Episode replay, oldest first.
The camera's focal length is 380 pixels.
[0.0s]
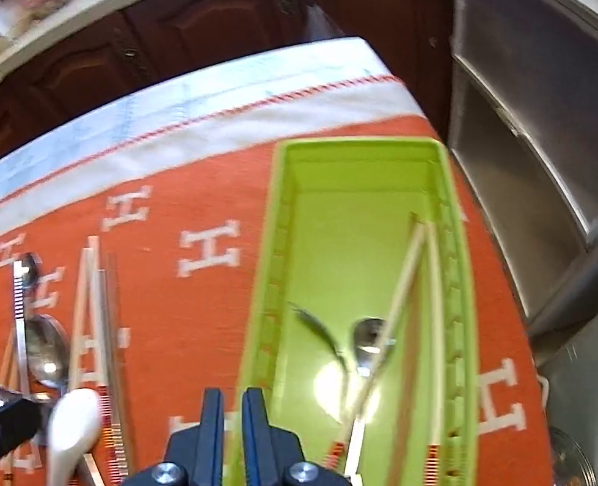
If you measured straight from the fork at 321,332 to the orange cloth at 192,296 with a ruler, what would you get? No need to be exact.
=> ~0.10 metres
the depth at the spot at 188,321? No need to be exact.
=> ~0.25 metres
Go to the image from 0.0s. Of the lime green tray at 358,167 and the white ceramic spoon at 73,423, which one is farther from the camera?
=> the lime green tray
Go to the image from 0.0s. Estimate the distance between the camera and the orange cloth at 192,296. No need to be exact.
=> ~0.26 metres
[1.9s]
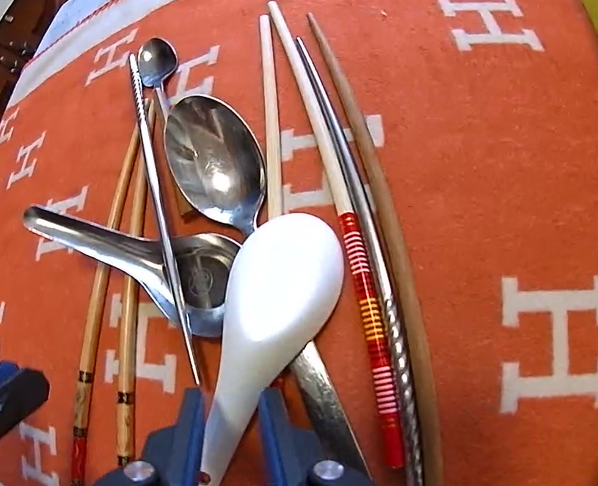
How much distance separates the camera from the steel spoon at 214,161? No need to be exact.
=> ~0.15 metres
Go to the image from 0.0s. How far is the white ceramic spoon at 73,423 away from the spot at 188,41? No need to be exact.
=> ~0.81 metres
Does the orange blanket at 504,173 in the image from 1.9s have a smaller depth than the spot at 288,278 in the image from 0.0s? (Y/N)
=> Y
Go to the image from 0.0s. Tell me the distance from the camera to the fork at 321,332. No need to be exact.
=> ~0.23 metres
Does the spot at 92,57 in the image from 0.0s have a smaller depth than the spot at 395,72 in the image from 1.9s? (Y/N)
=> N
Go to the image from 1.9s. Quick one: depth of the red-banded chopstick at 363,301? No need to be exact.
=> ~0.13 metres
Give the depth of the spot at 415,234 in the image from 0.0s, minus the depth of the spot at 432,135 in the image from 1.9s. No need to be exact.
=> 0.11 metres
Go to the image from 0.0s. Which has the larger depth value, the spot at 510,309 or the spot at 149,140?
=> the spot at 149,140
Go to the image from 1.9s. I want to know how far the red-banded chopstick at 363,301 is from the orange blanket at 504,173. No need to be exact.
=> ~0.07 metres
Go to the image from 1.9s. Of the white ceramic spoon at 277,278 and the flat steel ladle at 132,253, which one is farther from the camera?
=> the flat steel ladle
